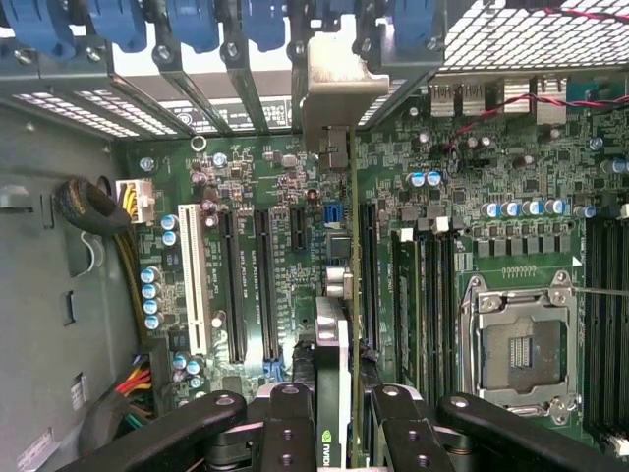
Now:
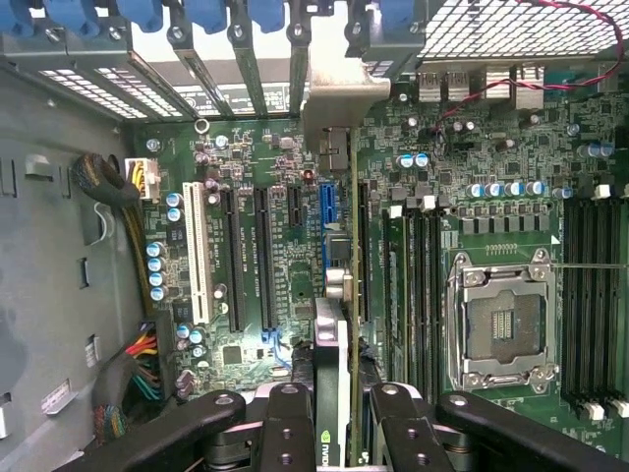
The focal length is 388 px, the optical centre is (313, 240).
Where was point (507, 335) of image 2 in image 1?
[525, 363]
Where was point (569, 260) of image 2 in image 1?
[592, 282]
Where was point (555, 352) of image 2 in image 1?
[577, 381]
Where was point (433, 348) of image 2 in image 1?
[446, 377]
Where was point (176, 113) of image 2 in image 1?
[170, 131]
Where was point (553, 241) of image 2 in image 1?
[575, 263]
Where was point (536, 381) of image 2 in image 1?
[556, 412]
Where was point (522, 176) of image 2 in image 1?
[541, 194]
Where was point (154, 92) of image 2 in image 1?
[144, 113]
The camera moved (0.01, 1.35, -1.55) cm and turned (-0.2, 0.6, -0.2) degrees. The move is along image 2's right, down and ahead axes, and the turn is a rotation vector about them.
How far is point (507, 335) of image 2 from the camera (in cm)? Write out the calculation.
Match in image 1: (525, 363)
Lens distortion: small
With the camera's turn undone = (525, 363) rotated by (0.2, -0.6, 0.2) degrees = (519, 362)
Shift in y = 362 − 335 = 27 px
Pixels from centre = 362 − 240 = 122 px
Depth = (focal length × move down − pixels from centre × move ahead) ÷ shift = (388 × 1.35 − 122 × (-1.55)) ÷ 27 = (523.8 − (-189.1)) ÷ 27 = 712.9 ÷ 27 = 26.4 cm
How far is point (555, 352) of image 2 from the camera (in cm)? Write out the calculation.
Match in image 1: (577, 381)
Lens distortion: small
With the camera's turn undone = (577, 381) rotated by (0.2, -0.6, 0.2) degrees = (570, 379)
Shift in y = 379 − 352 = 27 px
Pixels from centre = 379 − 240 = 139 px
Depth = (focal length × move down − pixels from centre × move ahead) ÷ shift = (388 × 1.35 − 139 × (-1.55)) ÷ 27 = (523.8 − (-215.45)) ÷ 27 = 739.25 ÷ 27 = 27.4 cm
